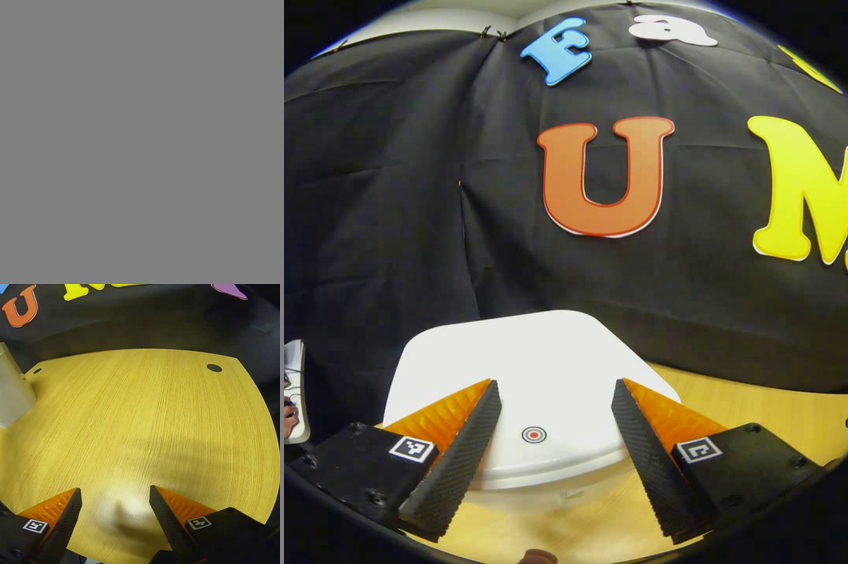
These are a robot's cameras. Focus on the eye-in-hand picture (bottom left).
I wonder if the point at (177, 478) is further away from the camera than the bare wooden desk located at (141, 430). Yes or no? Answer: No.
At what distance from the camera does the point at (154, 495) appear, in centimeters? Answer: 13.7 cm.
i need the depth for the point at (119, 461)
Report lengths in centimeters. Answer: 27.1 cm.
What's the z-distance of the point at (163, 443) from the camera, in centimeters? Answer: 28.6 cm.
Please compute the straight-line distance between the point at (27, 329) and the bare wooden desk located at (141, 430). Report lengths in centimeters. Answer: 77.4 cm.
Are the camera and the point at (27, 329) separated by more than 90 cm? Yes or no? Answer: No.
